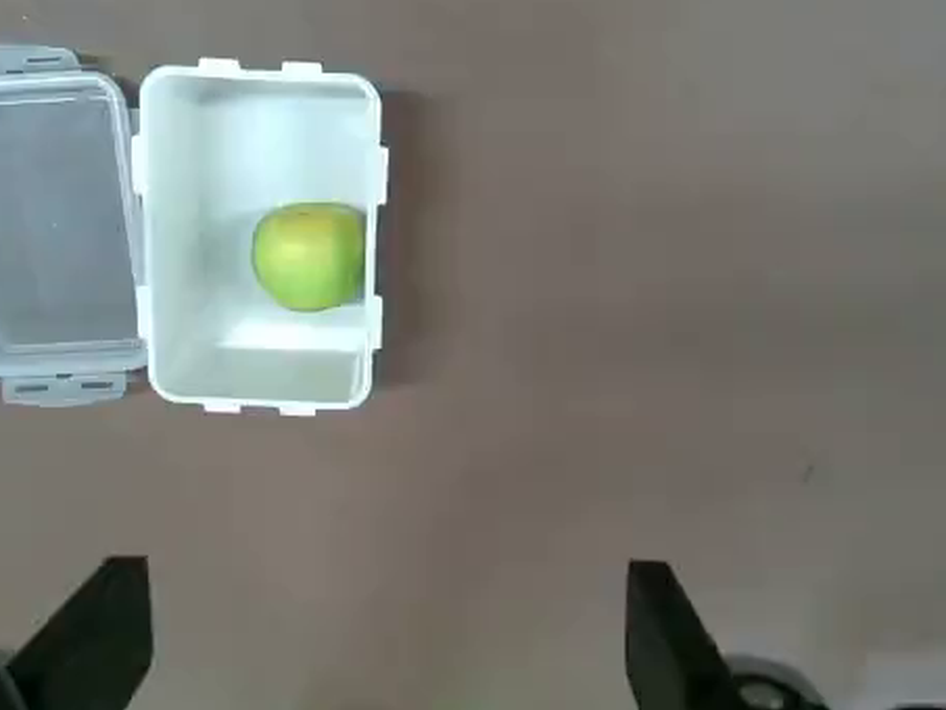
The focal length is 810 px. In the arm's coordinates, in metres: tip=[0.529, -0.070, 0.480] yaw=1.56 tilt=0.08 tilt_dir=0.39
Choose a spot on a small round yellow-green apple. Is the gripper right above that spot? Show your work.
Small round yellow-green apple: pixel (312, 255)
Where the gripper would land: (414, 249)
Offset right in the picture ≈ -0.064 m
Offset up in the picture ≈ 0.010 m
Picture right, in the arm's axes = (cos(yaw), sin(yaw)) = (cos(1.56), sin(1.56)) = (0.011, 1.000)
Picture up, in the arm's axes = (-sin(yaw), cos(yaw)) = (-1.000, 0.011)
Move = offset right × picture right + offset up × picture up = -0.064 × (0.011, 1.000) + 0.010 × (-1.000, 0.011) = (-0.011, -0.064) m
Target = tip + move = (0.529, -0.070) + (-0.011, -0.064) = (0.518, -0.134) m
Length of the move = √((-0.011)² + (-0.064)²) = 0.065 m
Lined up (within 0.02 m)? 0.065 ≥ 0.02, so no
